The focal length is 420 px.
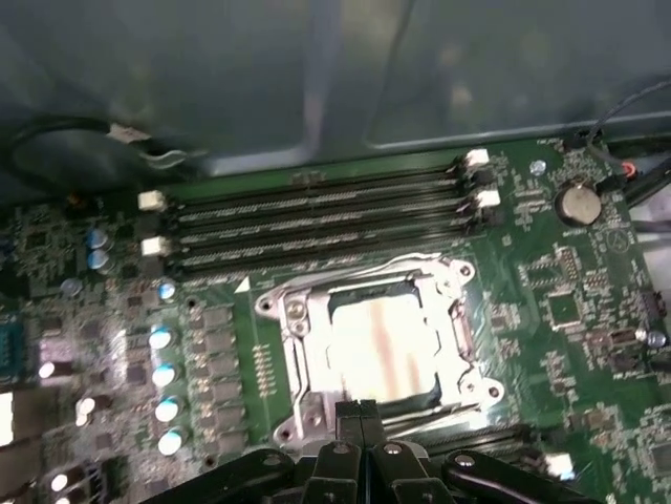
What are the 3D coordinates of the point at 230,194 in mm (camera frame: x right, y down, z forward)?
(-47, -28, 191)

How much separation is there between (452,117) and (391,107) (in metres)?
0.034

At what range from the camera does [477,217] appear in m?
0.190

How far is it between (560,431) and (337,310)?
0.106m

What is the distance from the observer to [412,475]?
0.096 m

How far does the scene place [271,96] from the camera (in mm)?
149

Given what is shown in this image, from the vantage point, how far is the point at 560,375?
0.192 m

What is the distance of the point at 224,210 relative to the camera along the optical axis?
7.55 inches

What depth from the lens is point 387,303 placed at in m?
0.183

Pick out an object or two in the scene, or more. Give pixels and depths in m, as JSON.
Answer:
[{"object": "coin battery", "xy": [576, 203], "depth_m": 0.205}, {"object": "cpu cover", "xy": [299, 352], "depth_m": 0.178}]

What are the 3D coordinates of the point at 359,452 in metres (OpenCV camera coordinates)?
(0.007, 0.051, 0.108)

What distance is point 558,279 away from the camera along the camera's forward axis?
202 millimetres

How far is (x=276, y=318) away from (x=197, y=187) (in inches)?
2.81

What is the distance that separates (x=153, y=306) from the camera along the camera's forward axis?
17.9 centimetres

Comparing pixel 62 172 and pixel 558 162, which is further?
pixel 558 162

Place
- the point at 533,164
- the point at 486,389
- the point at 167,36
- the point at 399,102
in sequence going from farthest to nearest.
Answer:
the point at 533,164 → the point at 486,389 → the point at 399,102 → the point at 167,36

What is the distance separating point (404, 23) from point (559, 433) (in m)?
0.168

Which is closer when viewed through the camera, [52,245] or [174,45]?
[174,45]
